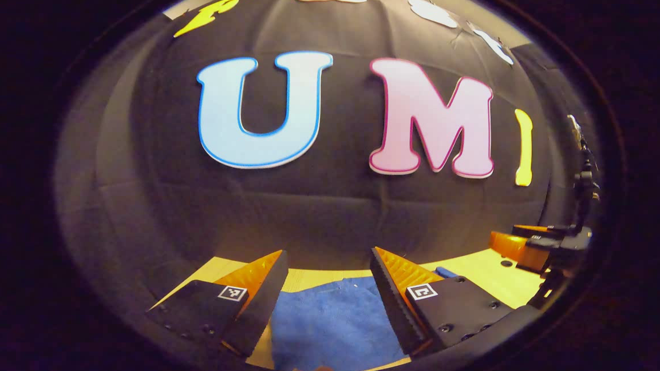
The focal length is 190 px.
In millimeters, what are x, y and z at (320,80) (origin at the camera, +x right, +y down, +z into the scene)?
(-17, -228, 295)

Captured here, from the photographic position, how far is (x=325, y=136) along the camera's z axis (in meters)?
0.325

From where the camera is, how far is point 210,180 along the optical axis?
1.164 ft

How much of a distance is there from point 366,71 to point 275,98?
0.188 metres

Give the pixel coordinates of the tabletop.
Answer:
[500, 282]

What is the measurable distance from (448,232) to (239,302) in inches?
18.19

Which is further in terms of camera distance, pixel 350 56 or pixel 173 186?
pixel 173 186

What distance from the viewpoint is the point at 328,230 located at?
37.2cm

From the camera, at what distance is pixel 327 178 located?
0.343 metres

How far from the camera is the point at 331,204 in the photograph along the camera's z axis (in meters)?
0.356

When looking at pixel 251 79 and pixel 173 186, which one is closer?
pixel 251 79

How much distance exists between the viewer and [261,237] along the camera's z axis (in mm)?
387

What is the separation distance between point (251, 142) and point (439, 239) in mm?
494

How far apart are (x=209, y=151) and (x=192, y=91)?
0.666ft

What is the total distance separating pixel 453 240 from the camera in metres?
0.379

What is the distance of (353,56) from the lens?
281mm

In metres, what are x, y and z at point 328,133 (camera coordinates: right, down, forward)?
(-0.003, -0.108, 0.323)
